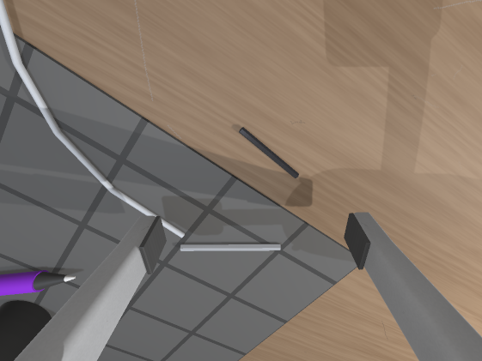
Prompt: camera image wise should i go up or down to be aiming at the driver bit located at x=268, y=152
A) down
B) up
Response: B)

Prompt: Check the distance from my fingertips to point x=185, y=117.
A) 0.13 m
B) 0.07 m
Response: B)

Prompt: The driver bit located at x=228, y=247 sideways from the fingers: how far (metres)? Round it.
Response: 0.02 m to the left.

Prompt: What left-right shift would put the TCP in line with the marker located at x=21, y=282?
A) 0.15 m to the left
B) 0.15 m to the right
Response: A)

Prompt: Check the wrist cam and decide if the hand goes up or down to aim at the marker located at x=21, y=282.
A) down
B) up
Response: A)

